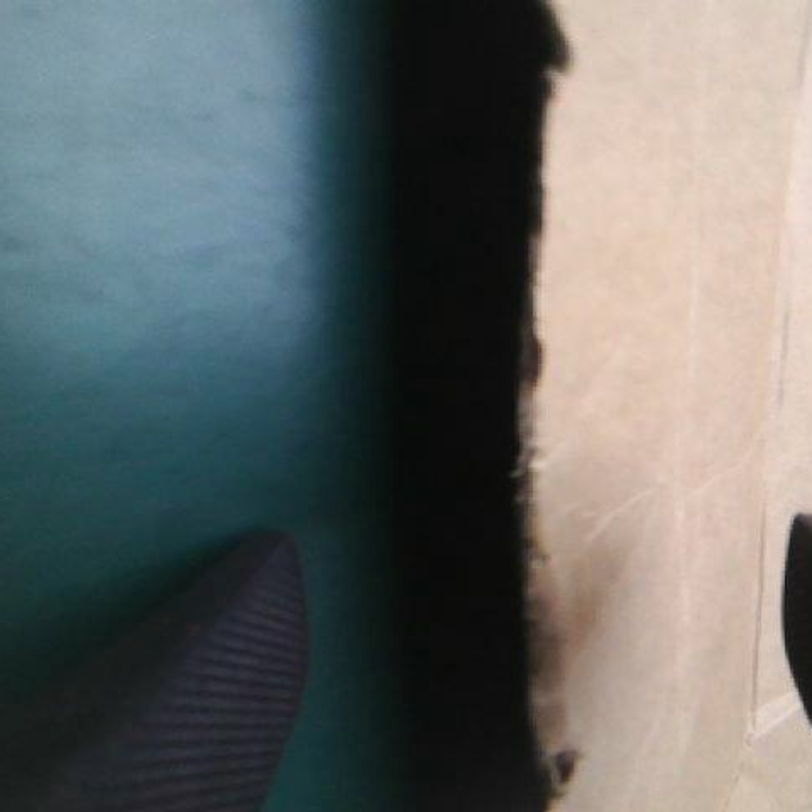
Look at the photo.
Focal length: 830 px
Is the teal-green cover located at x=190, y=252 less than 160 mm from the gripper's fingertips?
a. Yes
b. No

a

